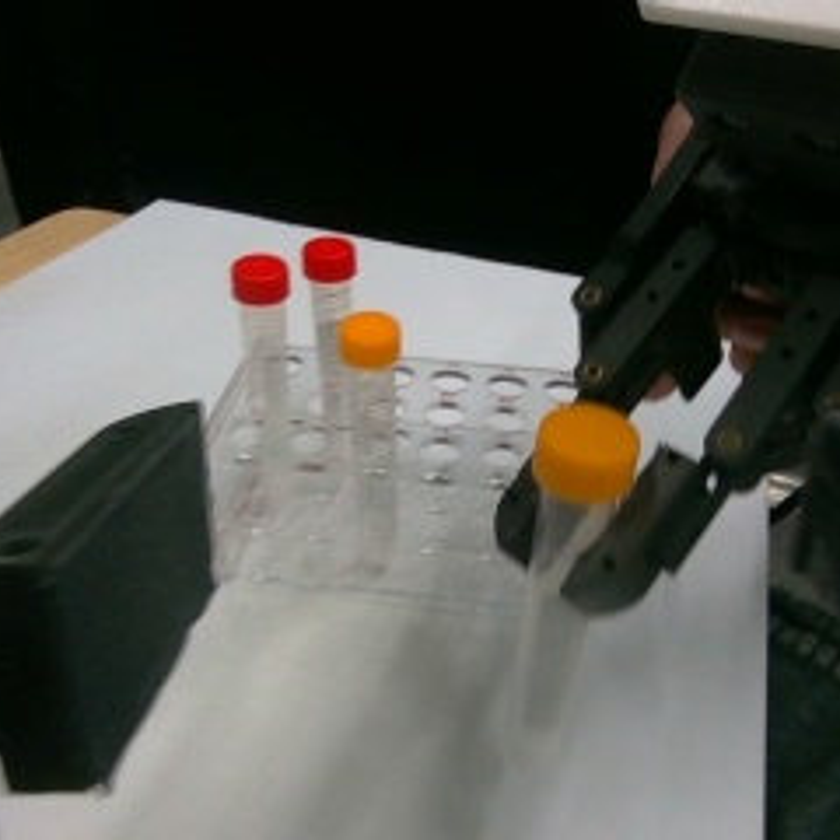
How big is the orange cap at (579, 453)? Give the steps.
Physical size ≈ 2.0 cm
Edges: (537, 453), (638, 453)
Apparent size = 638 - 537 = 101 px
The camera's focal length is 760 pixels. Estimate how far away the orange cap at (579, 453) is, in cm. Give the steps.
Depth = focal length × physical size / apparent size = 760 × 2.0 / 101 = 15.0 cm
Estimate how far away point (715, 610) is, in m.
0.316
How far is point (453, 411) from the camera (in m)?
0.309
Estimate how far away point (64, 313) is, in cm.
49.1
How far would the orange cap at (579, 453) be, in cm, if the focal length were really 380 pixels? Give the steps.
Depth = focal length × physical size / apparent size = 380 × 2.0 / 101 = 7.5 cm
